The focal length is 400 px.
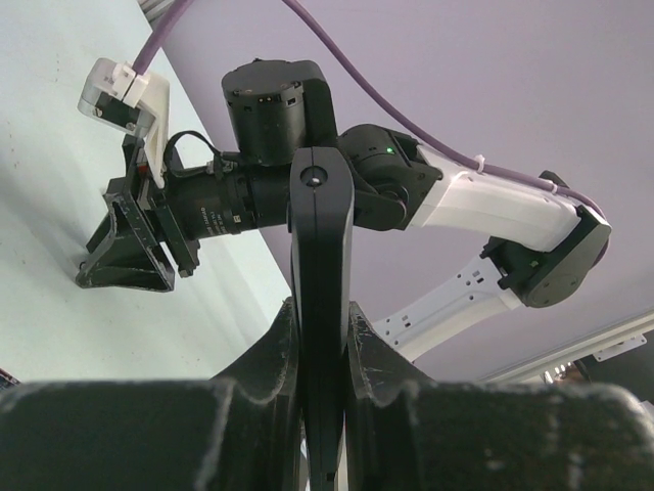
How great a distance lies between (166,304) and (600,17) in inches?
33.14

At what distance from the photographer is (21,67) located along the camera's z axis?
0.39 m

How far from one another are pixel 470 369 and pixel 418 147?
2.118 ft

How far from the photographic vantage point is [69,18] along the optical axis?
0.51m

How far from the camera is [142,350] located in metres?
0.36

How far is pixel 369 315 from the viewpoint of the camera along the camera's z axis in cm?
84.8

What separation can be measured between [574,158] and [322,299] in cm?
81.4

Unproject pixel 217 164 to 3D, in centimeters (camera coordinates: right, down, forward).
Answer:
(-8.5, -6.4, 30.0)

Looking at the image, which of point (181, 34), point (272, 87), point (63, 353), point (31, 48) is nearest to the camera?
point (272, 87)

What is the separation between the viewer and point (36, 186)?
0.33 m

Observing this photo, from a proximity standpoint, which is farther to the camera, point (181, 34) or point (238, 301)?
point (181, 34)

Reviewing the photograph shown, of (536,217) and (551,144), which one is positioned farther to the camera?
(551,144)

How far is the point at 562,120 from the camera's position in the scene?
72.9 cm

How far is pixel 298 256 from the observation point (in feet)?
0.27

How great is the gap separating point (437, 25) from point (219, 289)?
0.62m

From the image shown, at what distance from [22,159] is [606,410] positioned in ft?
1.38

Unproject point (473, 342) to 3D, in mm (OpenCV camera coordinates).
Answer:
(298, 194, 829)

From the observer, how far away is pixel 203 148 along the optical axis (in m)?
0.73

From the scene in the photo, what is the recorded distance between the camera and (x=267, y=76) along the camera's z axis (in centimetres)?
26.0

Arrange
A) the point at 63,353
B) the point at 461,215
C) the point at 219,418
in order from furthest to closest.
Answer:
the point at 461,215, the point at 63,353, the point at 219,418

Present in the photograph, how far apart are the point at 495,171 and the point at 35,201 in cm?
39.8

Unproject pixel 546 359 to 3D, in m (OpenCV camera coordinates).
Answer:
(0.435, 0.223, 0.799)

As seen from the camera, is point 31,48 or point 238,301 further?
point 238,301
